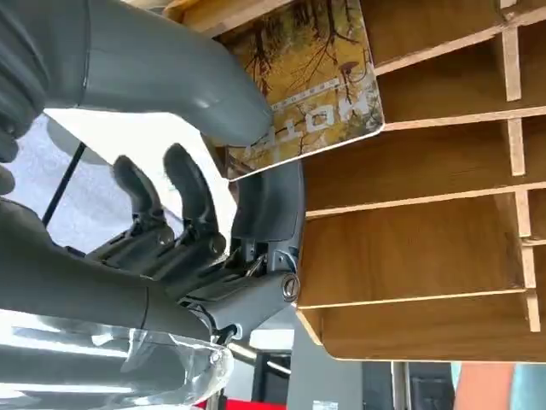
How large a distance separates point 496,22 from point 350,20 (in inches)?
1.80

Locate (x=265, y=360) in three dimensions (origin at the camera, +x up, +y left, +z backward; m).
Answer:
(-1.464, 0.071, -3.468)

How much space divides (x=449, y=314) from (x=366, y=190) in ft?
0.29

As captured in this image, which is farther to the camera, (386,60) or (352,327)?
(352,327)

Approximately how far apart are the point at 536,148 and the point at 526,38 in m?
0.04

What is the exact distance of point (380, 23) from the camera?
0.12 m

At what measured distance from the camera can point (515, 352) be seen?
169 mm

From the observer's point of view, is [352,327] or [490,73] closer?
[490,73]

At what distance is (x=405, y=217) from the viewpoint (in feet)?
0.62

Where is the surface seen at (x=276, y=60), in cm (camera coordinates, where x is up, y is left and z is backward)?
(5.6, -0.1, -14.3)

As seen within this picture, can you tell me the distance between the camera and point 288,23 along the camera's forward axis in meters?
0.14

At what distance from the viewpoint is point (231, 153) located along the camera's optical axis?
0.466 feet

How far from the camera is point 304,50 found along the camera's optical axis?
138 mm

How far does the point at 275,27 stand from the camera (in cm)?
14.4

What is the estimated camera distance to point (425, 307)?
19.8 cm

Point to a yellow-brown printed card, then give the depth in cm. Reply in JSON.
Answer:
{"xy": [303, 80], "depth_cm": 13.6}

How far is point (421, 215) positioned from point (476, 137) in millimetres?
54
